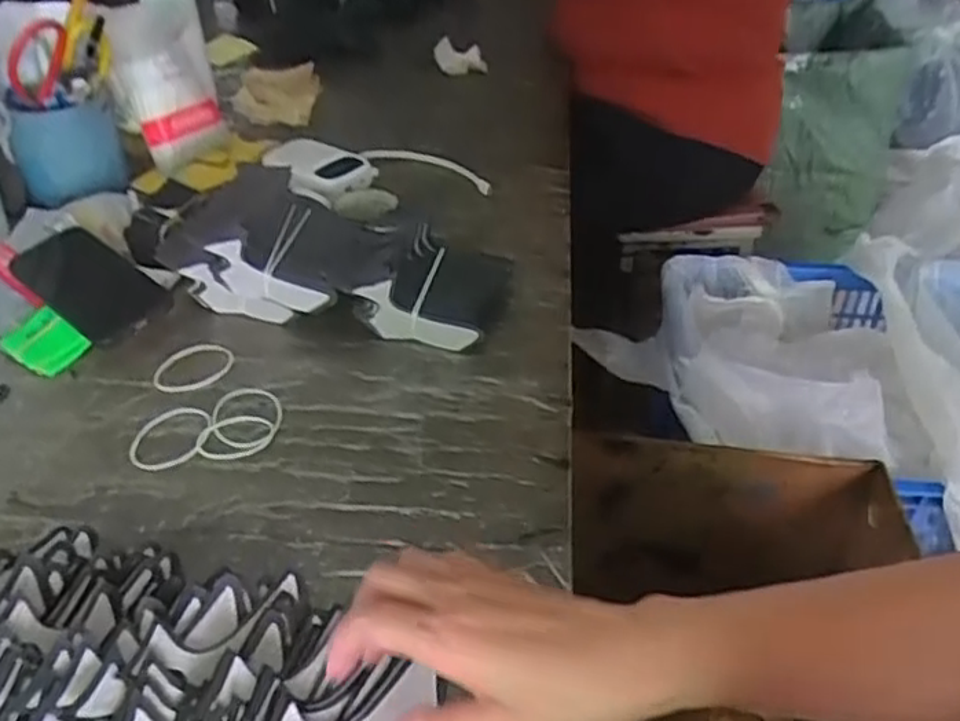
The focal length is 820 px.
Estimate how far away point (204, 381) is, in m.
0.651
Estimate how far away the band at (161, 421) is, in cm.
60.5
